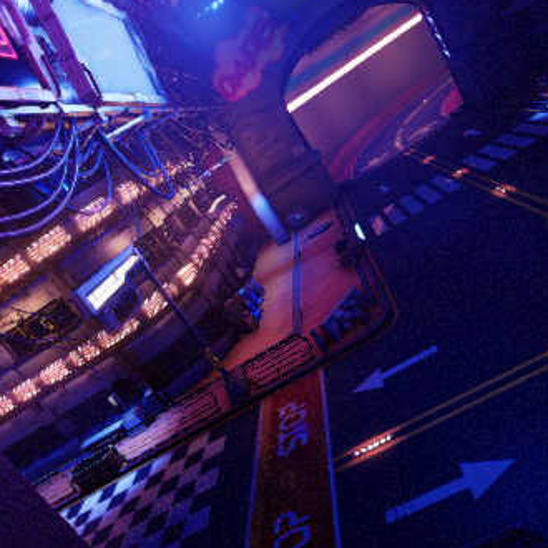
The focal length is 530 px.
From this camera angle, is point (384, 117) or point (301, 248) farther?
point (384, 117)

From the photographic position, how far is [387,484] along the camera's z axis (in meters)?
12.1

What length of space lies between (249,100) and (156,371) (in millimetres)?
24631

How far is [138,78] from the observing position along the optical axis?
17.5 m

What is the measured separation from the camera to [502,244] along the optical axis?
19544mm

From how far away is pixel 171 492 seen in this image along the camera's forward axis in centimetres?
1767

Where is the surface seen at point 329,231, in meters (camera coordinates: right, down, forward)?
(3.68, -2.68, 35.85)

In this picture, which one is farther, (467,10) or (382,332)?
(467,10)

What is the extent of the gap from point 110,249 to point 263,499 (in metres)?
13.6

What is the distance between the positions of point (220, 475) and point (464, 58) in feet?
115

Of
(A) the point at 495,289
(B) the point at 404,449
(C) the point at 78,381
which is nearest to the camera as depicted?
(B) the point at 404,449

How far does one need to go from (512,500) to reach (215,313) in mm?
19040

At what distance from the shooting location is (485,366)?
13878 millimetres

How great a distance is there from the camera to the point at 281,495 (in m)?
14.0

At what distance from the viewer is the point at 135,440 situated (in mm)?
23313

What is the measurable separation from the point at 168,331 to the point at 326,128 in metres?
42.1

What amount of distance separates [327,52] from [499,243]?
157ft

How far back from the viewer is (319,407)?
16921 mm

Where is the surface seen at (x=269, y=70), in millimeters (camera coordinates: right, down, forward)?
(-353, -15018, 41003)

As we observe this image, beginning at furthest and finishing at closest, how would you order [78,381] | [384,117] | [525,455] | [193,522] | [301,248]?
[384,117], [301,248], [78,381], [193,522], [525,455]

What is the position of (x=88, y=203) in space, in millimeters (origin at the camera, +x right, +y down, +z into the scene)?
(-8087, -2982, 23295)

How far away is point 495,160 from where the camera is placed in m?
28.8

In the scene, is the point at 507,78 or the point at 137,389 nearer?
the point at 137,389
